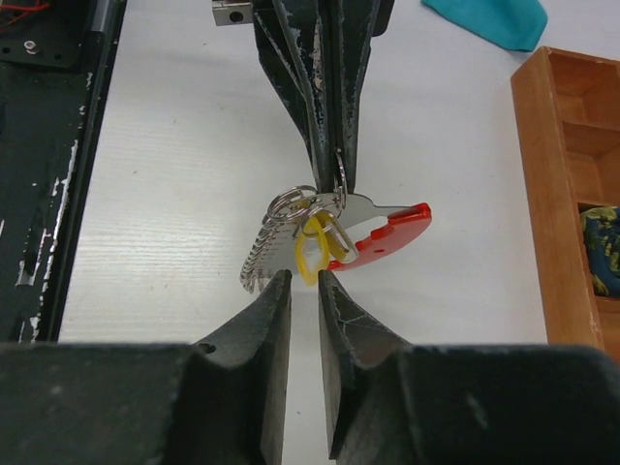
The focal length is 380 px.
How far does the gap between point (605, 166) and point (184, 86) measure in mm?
429

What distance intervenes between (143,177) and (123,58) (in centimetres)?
12.4

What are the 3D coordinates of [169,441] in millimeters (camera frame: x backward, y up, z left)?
(-31, -17, 12)

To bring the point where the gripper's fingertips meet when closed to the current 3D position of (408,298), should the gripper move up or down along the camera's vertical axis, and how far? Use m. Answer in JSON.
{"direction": "down", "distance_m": 0.038}

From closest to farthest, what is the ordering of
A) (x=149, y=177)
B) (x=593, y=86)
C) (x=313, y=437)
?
1. (x=313, y=437)
2. (x=149, y=177)
3. (x=593, y=86)

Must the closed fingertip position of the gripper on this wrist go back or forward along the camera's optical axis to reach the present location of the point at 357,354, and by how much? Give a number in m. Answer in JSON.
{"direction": "back", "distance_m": 0.079}

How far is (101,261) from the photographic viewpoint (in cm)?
28.5

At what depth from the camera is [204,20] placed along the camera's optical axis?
372 millimetres

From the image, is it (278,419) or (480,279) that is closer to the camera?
(278,419)

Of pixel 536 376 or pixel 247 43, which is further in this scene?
pixel 247 43

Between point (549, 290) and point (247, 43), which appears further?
point (247, 43)

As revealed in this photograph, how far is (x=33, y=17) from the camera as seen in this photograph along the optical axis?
0.329 meters

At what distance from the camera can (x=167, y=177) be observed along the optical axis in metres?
0.315

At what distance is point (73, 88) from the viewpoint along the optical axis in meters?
0.323

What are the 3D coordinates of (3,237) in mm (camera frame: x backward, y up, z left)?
(-275, -3, 225)

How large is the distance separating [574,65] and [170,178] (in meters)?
0.420

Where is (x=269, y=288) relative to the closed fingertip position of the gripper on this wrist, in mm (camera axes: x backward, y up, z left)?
(30, 0, 11)

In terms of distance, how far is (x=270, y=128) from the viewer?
0.347 meters

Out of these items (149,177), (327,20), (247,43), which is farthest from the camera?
(247,43)

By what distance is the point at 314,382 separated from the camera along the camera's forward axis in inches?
11.17

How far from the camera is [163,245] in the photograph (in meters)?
0.297

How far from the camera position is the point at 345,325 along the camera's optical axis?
0.291 feet

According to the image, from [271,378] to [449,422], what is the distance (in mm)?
52

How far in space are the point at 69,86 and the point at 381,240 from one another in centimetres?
30.6

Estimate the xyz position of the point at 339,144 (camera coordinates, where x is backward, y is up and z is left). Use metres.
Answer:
(-0.136, 0.032, -0.011)

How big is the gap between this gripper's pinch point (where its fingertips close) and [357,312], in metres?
0.053

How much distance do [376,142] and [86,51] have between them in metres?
0.276
